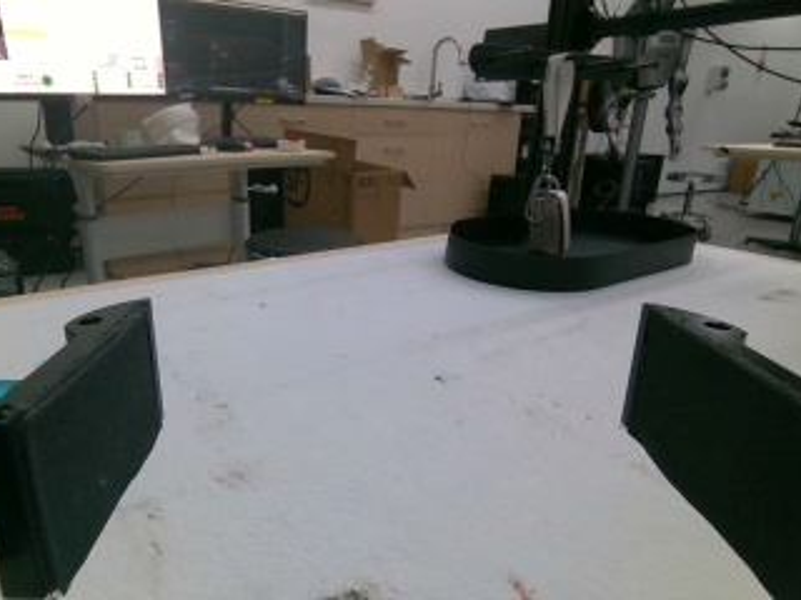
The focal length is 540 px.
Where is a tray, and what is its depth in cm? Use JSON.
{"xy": [609, 256], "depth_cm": 43.7}
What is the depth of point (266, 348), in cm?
33.6
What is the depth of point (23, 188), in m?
1.801
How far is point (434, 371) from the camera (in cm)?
31.4
